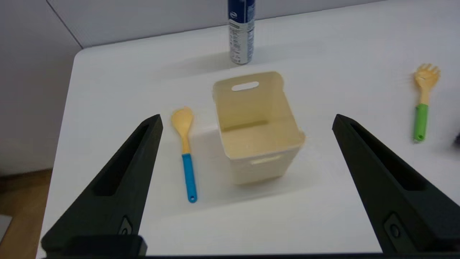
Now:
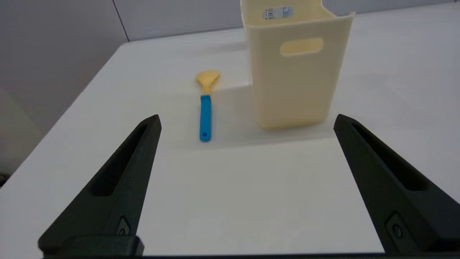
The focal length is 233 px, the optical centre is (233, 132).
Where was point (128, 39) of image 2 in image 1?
[80, 46]
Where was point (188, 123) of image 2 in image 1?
[174, 182]
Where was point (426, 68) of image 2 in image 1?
[365, 107]
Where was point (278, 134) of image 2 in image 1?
[249, 191]
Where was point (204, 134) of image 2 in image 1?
[191, 197]
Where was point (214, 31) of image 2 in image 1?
[176, 33]
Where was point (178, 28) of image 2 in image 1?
[136, 32]
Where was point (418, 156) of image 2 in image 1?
[343, 210]
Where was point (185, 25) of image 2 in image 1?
[143, 29]
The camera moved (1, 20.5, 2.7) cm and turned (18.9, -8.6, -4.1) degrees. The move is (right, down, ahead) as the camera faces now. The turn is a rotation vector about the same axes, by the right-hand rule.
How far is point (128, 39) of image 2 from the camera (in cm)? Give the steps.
Same point in image 1: (80, 46)
Lens distortion: small
Without the rotation = (80, 46) rotated by (-18.9, 8.6, 4.1) degrees = (137, 122)
Parallax in y = 122 - 39 = 83 px
Pixels from centre = 122 - 132 = -10 px
Depth = (focal length * move down - pixels from centre * move ahead) / parallax = (233 * 20.5 - (-10) * 2.7) / 83 = (4776.5 - (-27)) / 83 = 4803.5 / 83 = 57.9 cm
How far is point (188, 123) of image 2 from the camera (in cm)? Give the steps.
Same point in image 1: (174, 182)
Lens distortion: small
Without the rotation = (174, 182) rotated by (-18.9, 8.6, 4.1) degrees = (198, 265)
Parallax in y = 265 - 123 = 142 px
Pixels from centre = 265 - 132 = 133 px
Depth = (focal length * move down - pixels from centre * move ahead) / parallax = (233 * 20.5 - 133 * 2.7) / 142 = (4776.5 - 359.1) / 142 = 4417.4 / 142 = 31.1 cm
